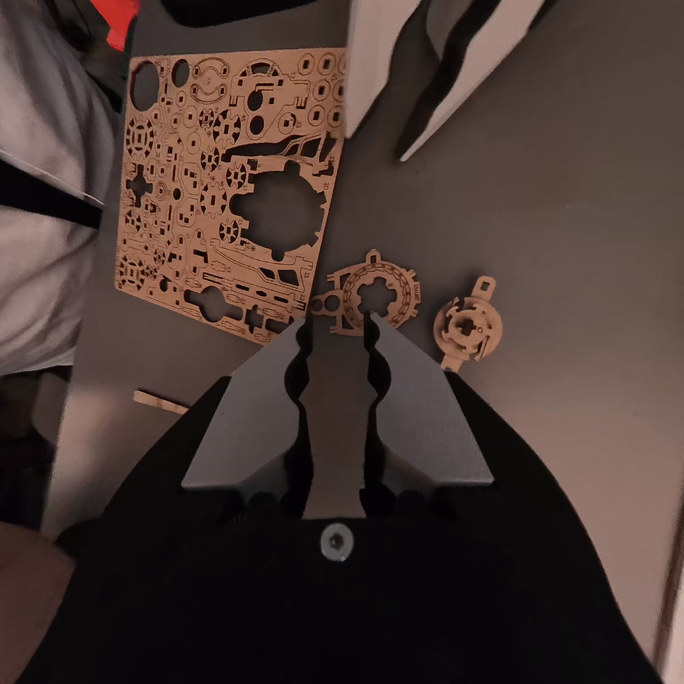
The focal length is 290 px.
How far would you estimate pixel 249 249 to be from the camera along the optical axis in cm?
18.4

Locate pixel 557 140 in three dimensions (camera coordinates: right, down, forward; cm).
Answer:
(10.7, -10.0, 14.2)

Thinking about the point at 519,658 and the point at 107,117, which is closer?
the point at 519,658

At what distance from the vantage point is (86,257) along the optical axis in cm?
26.0

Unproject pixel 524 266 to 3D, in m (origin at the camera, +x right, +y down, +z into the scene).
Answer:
(0.092, -0.038, 0.144)

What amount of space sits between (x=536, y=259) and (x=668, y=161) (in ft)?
0.210

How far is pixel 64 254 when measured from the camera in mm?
236

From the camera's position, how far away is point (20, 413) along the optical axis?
140.3 cm

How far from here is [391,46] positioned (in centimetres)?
11.0

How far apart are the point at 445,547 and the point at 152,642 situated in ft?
0.149

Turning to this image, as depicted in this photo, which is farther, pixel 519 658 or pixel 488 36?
pixel 488 36

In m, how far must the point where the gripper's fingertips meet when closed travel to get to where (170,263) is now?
0.144

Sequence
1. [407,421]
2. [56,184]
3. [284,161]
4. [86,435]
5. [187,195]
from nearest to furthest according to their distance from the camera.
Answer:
[407,421], [284,161], [187,195], [56,184], [86,435]

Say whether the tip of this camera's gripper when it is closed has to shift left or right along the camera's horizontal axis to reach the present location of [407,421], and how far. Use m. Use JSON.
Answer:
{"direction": "right", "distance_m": 0.019}

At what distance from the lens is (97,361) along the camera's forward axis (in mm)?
245

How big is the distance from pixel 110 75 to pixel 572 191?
198.8cm

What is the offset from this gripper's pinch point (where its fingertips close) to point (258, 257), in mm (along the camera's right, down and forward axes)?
(-51, -40, 29)

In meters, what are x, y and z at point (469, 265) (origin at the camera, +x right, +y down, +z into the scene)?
(0.068, -0.041, 0.153)

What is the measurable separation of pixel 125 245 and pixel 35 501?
72.48 inches

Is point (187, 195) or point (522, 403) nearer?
point (522, 403)

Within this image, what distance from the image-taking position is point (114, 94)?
1.058 feet

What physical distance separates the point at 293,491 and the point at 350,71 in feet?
0.707

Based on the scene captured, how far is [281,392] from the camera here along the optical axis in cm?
8.7

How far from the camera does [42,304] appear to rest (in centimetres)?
23.9

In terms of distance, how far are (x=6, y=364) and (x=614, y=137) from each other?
456mm

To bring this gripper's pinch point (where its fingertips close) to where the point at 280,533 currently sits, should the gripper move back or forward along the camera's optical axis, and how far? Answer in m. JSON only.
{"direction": "back", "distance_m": 0.102}

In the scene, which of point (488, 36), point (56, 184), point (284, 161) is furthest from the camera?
point (56, 184)
